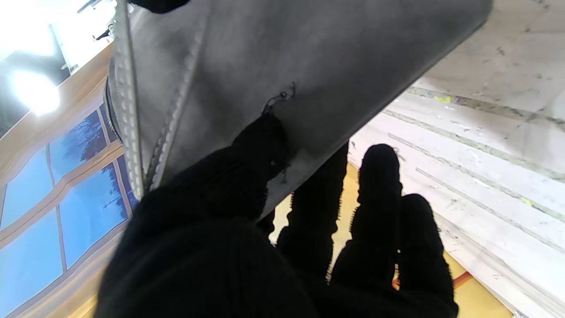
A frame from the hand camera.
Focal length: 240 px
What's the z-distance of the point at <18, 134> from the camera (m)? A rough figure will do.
Around 0.90 metres.
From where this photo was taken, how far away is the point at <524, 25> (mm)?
Around 111 millimetres.
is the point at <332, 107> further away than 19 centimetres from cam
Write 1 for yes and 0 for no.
0
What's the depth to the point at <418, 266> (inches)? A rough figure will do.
Around 4 inches.
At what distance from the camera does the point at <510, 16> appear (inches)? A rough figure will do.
Around 4 inches.
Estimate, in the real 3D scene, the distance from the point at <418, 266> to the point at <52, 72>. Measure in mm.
Around 5247 millimetres.
